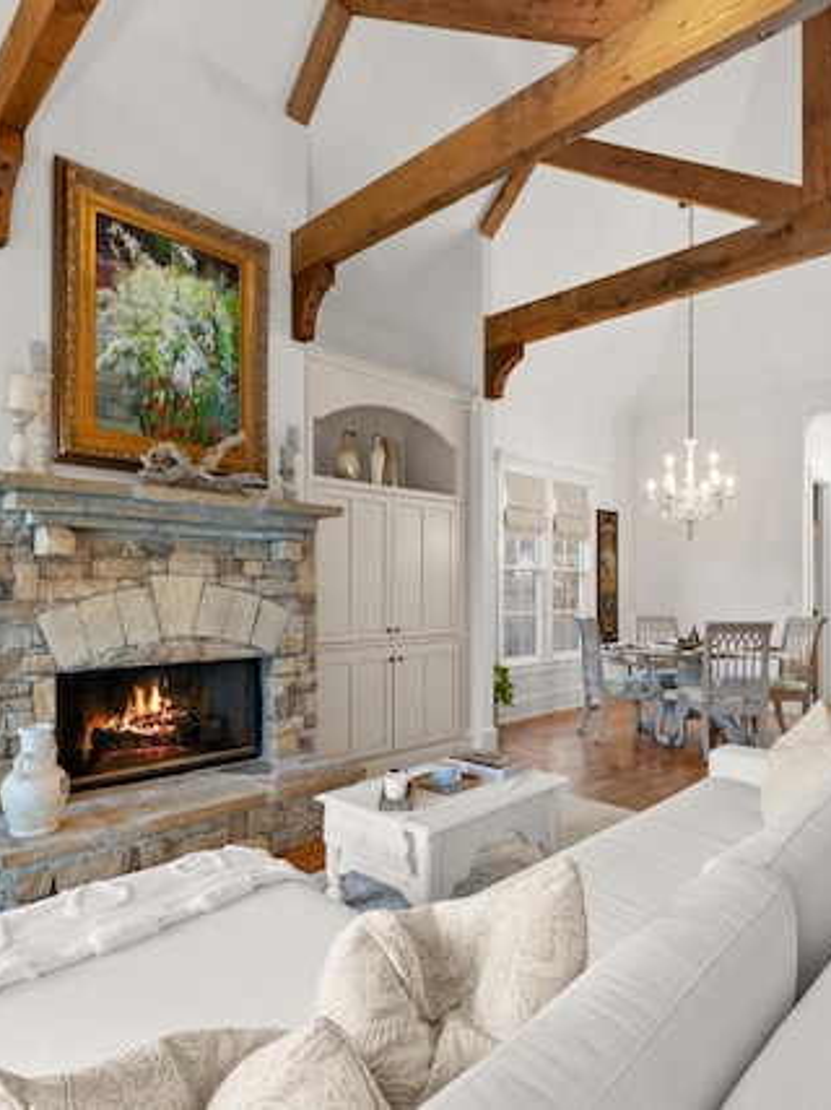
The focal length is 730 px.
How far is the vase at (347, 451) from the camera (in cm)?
485.9
